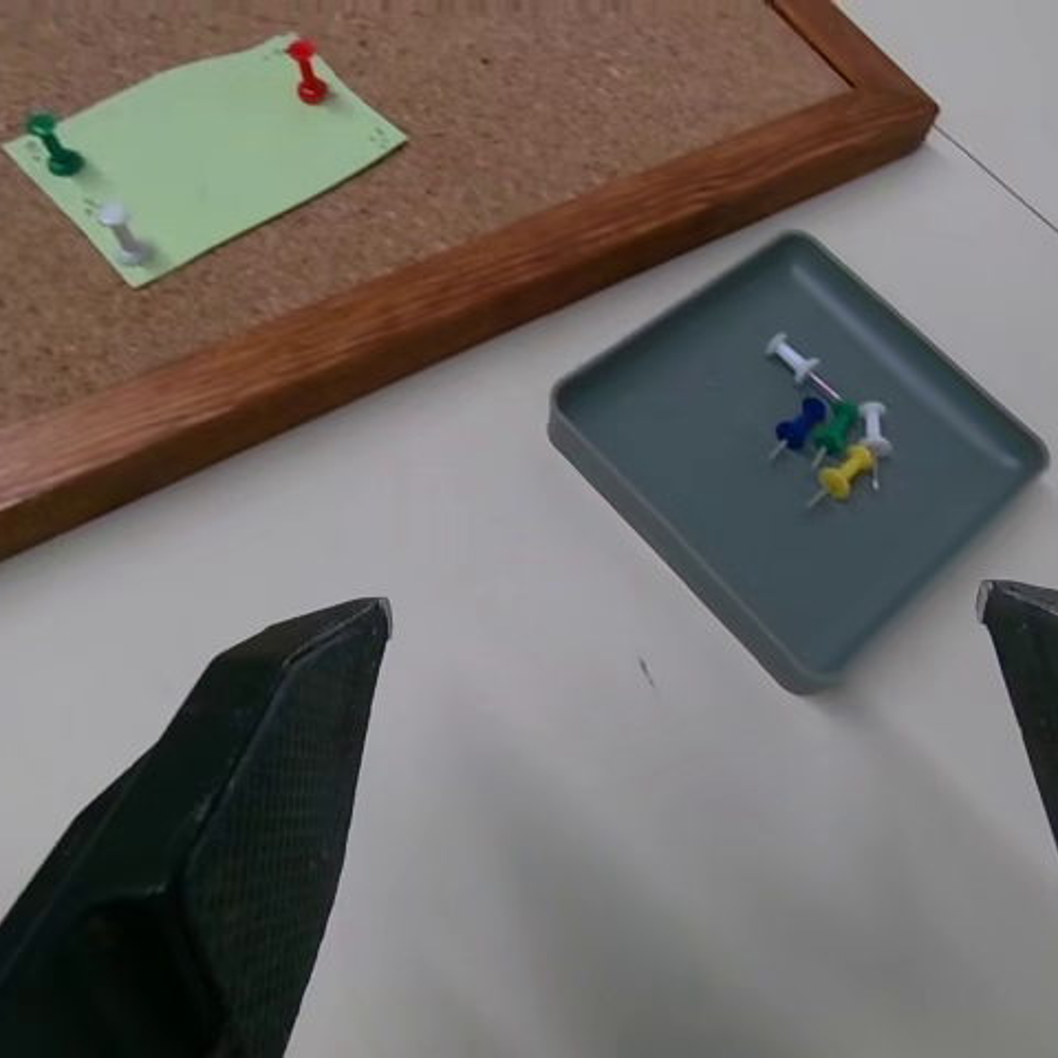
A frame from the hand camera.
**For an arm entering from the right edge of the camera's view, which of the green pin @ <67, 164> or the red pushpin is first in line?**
the red pushpin

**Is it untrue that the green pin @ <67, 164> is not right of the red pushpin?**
no

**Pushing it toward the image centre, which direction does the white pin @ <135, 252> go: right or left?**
right

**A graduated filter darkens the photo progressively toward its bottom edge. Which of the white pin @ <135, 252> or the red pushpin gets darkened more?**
the white pin

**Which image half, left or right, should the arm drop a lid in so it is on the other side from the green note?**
right

